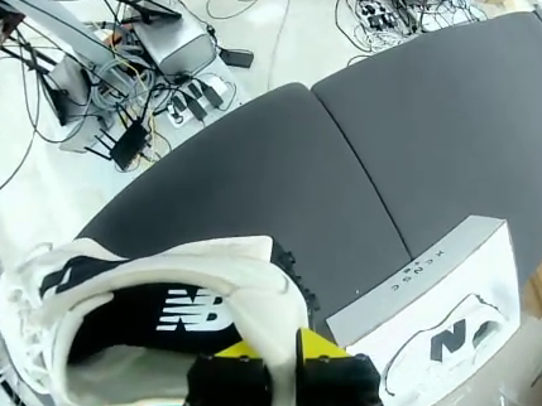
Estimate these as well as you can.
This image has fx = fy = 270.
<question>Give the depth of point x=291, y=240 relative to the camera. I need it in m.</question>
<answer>Estimated at 0.437 meters.</answer>
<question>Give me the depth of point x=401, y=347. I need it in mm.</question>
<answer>Around 441 millimeters.</answer>
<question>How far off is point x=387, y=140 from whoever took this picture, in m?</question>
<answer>Point x=387, y=140 sits about 0.436 meters away.</answer>
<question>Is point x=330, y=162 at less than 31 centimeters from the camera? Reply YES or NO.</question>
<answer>NO.</answer>
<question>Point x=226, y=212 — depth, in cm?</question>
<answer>About 43.4 centimeters from the camera.</answer>
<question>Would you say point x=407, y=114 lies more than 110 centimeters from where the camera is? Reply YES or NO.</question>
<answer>NO.</answer>
